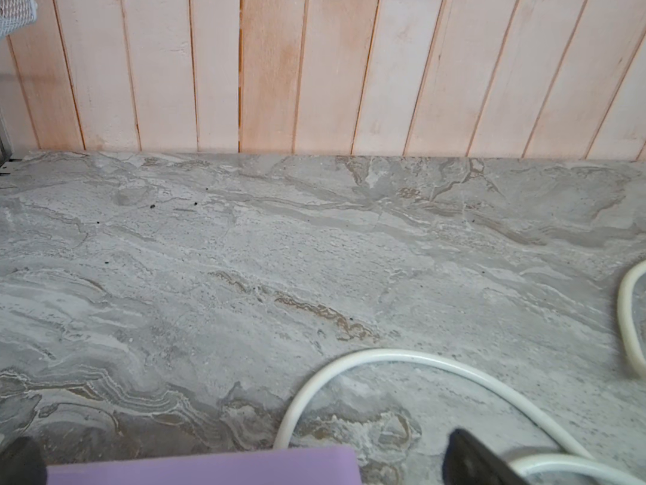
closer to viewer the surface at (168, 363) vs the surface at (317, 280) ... the surface at (168, 363)
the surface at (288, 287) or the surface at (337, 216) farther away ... the surface at (337, 216)
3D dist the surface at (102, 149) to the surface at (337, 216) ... 26.9 centimetres
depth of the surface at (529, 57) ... 46.4 centimetres
